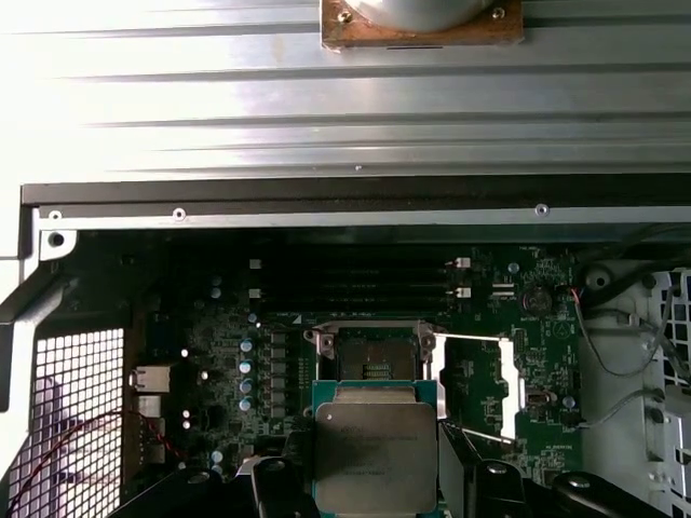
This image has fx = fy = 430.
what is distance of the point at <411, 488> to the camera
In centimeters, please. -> Its depth is about 14.5 centimeters.
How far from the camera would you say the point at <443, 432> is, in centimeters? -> The camera is 14.1 centimeters from the point at <443, 432>.
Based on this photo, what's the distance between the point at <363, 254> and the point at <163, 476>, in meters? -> Around 0.208 meters.
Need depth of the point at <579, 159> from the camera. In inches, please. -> It's 13.0 inches away.
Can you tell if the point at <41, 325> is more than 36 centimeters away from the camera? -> no
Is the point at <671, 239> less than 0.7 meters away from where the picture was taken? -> yes
